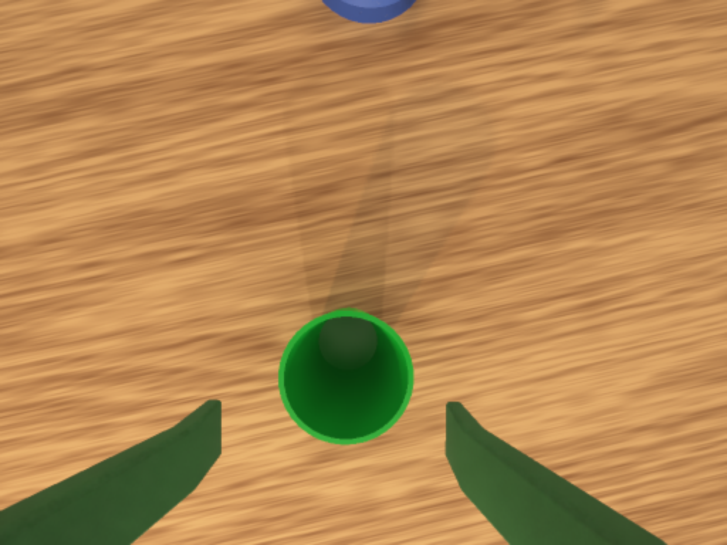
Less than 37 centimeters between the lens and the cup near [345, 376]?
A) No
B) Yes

B

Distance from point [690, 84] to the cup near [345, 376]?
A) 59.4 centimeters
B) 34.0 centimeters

B

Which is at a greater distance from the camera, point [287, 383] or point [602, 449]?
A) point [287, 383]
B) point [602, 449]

B

